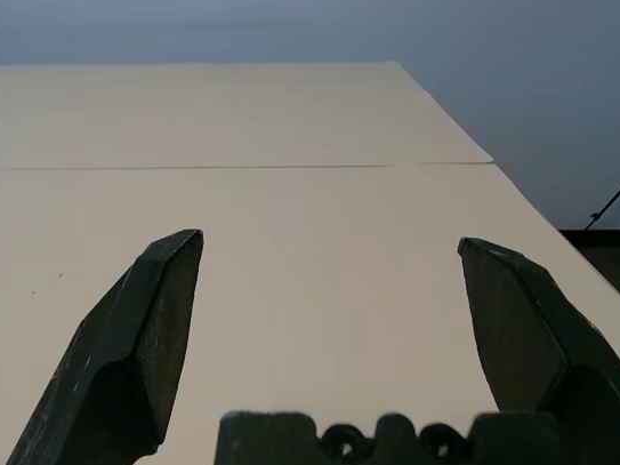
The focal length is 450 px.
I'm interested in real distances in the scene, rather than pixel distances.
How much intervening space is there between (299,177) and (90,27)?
596mm

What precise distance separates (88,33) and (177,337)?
86.3cm

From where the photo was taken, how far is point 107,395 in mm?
73

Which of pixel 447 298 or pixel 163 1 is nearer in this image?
pixel 447 298

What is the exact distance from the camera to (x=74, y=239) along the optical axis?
354 mm

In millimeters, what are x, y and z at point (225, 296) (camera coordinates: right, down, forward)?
(-57, 43, 305)

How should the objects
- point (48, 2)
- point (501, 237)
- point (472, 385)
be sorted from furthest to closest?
point (48, 2), point (501, 237), point (472, 385)

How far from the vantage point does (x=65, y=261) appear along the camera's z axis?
1.087 ft

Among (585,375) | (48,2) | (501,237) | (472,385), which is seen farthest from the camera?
(48,2)

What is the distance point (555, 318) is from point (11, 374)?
27.7 centimetres

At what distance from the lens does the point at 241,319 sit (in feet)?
0.939

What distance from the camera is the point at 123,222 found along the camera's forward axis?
1.225 ft

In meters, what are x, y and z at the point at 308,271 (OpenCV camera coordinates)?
(-0.001, 0.028, 0.327)

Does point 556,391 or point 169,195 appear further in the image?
point 169,195

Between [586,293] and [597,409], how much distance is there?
10.47 inches

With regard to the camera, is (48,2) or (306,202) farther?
(48,2)

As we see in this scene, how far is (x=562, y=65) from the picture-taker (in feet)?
3.143

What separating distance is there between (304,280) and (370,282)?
0.046m

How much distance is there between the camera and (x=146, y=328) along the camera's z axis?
0.081 meters

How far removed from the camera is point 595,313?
11.27 inches

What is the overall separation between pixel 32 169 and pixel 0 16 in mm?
488

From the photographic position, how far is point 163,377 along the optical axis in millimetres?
90

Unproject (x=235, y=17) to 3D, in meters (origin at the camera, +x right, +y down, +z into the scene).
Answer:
(-0.136, -0.393, 0.802)
